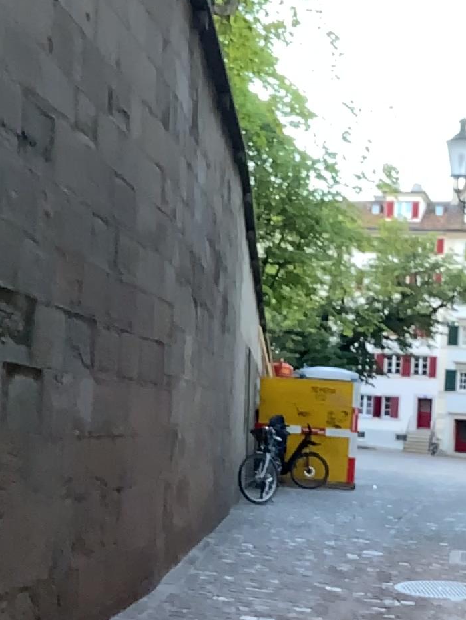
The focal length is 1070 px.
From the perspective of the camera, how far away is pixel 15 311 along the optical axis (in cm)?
463

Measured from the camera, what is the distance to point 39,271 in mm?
4927

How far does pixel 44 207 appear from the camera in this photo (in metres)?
4.96

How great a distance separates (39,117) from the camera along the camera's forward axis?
4.84 meters
